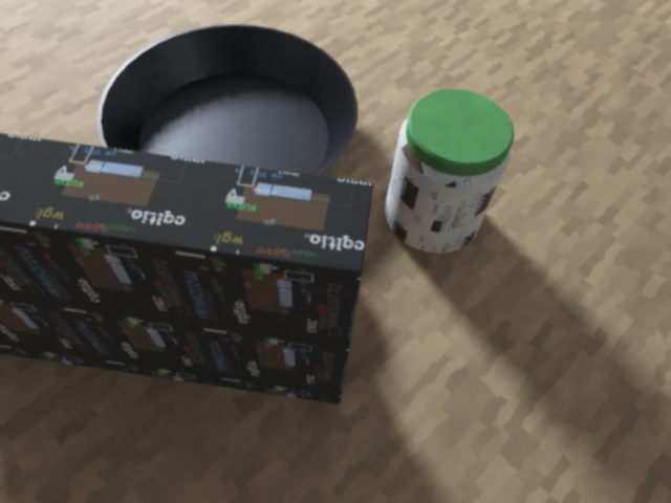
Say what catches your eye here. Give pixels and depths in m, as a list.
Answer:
- pan (233,101): 0.588 m
- jar (447,169): 0.410 m

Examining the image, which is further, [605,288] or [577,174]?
[577,174]

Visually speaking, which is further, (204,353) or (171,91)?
(171,91)

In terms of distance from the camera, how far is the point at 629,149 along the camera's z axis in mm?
582

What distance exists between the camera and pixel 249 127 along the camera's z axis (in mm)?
569

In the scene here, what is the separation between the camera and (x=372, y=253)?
50.0 cm

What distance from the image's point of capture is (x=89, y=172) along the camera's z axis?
28.3 centimetres

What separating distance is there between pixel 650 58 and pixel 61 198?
2.190 ft

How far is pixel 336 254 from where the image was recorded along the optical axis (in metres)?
0.264

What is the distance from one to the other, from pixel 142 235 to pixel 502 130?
0.280m

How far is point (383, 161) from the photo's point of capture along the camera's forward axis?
558 millimetres

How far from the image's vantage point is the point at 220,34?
1.941 ft

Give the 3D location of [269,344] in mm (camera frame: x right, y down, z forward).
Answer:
(-40, 57, 345)

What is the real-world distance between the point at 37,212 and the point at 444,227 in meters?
0.302

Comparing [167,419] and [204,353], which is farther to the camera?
[167,419]

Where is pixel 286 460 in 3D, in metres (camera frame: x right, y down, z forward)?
(-0.035, 0.149, 0.403)

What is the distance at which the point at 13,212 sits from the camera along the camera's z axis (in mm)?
268

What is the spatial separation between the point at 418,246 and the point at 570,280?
13.7 centimetres
